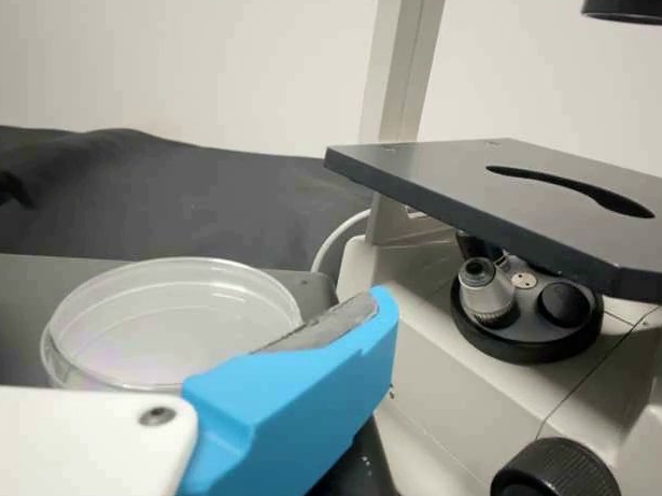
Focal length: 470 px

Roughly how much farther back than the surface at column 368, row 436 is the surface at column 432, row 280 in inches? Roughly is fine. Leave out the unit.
6

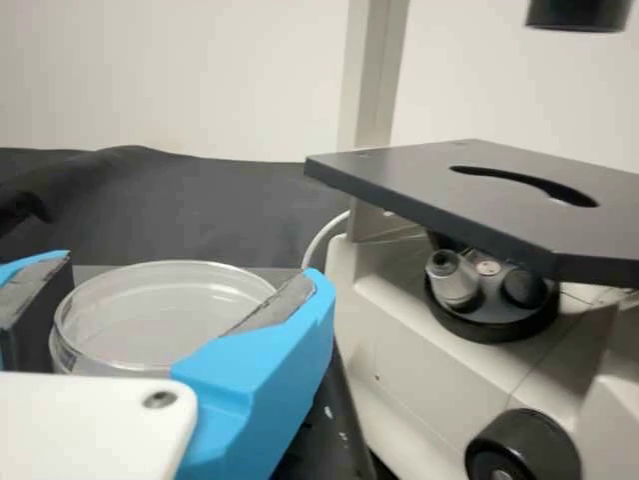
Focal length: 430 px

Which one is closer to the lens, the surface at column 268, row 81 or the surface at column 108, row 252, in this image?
surface at column 108, row 252

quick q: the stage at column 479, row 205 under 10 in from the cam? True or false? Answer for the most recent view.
true

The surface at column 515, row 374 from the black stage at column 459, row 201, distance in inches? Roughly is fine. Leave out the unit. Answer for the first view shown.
4

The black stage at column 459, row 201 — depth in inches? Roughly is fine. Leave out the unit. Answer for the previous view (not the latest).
8

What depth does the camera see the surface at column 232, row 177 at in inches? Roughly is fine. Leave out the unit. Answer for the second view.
35

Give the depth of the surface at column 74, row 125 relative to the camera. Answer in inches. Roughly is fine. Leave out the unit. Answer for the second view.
42

